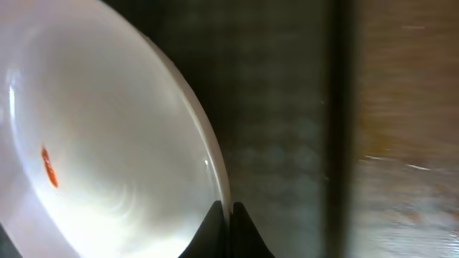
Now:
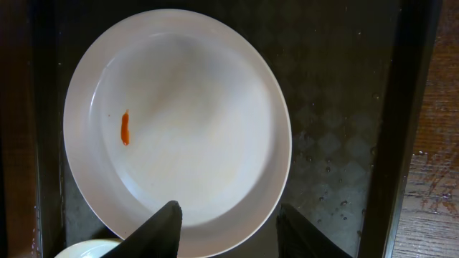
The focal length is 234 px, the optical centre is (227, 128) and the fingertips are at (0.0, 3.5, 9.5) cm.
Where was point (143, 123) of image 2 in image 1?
[63, 156]
